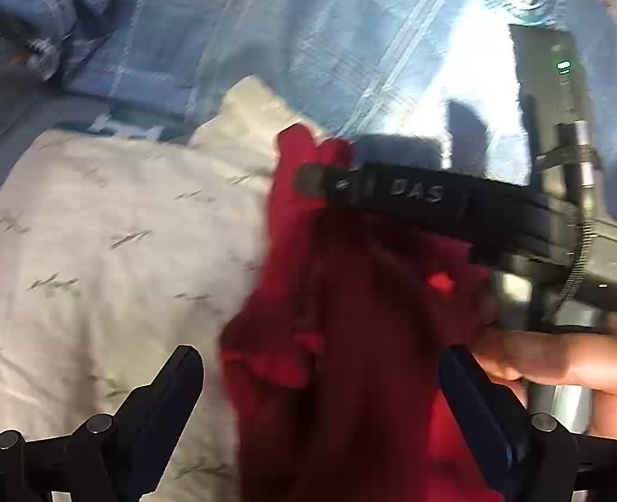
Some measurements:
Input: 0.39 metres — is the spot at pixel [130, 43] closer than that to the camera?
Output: yes
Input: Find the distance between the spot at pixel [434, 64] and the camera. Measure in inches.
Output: Maybe 11.4 inches.
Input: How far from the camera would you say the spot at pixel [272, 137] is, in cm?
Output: Roughly 28.9 centimetres from the viewpoint.
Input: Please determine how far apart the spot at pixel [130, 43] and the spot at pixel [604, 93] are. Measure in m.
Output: Estimated: 0.546 metres.
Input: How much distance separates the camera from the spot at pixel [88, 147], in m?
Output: About 0.193 metres.
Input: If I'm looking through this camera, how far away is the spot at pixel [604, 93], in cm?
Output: The depth is 33.2 centimetres.
